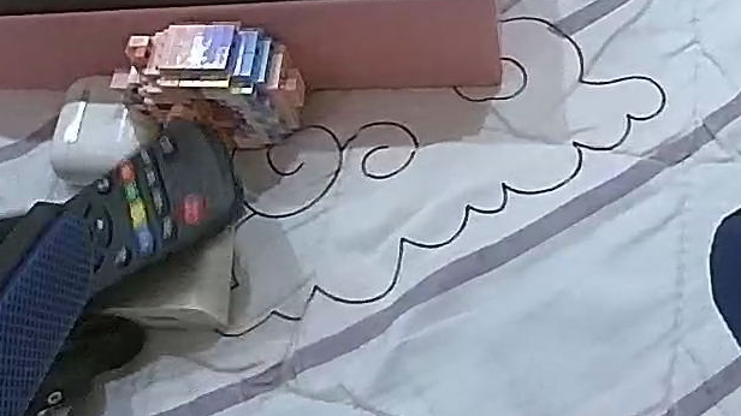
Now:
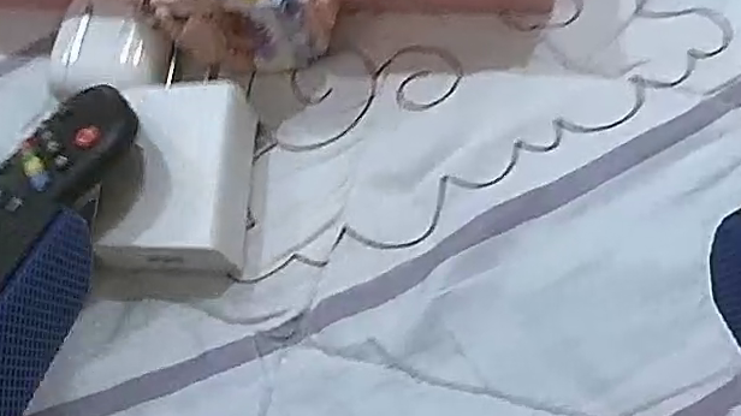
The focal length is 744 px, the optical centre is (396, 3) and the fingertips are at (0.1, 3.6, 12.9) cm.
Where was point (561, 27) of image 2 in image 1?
[508, 98]
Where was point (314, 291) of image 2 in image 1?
[291, 342]
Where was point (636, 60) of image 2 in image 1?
[577, 126]
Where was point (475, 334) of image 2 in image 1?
[432, 377]
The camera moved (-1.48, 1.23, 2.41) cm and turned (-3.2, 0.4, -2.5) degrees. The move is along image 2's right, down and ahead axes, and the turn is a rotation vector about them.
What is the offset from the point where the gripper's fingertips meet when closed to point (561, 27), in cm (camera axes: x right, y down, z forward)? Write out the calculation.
Match in image 1: (508, 98)
Lens distortion: small
Without the rotation = (508, 98) rotated by (3.2, -0.4, 2.5) degrees = (499, 61)
Parallax in x = 499 - 561 = -62 px
Pixels from centre = 499 - 396 = 103 px
Depth = (focal length * move right - pixels from centre * move ahead) / parallax = (744 * (-1.48) - 103 * 2.41) / (-62) = (-1101.12 - 248.23) / (-62) = -1349.35 / (-62) = 21.8 cm
Right of the camera = (x - centre x) * depth / focal length = (561 - 396) * 21.8 / 744 = 4.8 cm
Down from the camera = (y - centre y) * depth / focal length = (27 - 3) * 21.8 / 744 = 0.7 cm
Offset = (right, down, depth) - fingertips = (4.8, 0.7, 21.8) - (0.1, 3.6, 12.9) = (4.7, -2.9, 8.9) cm
Between the fingers? no
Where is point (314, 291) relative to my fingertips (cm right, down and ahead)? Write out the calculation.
Match in image 1: (291, 342)
Lens distortion: too large to triangulate
Depth ≈ 18.1 cm
Right of the camera ≈ -2.1 cm
Down from the camera ≈ 7.4 cm
Offset = (right, down, depth) - fingertips = (-2.1, 7.4, 18.1) - (0.1, 3.6, 12.9) = (-2.2, 3.8, 5.2) cm
Between the fingers? no
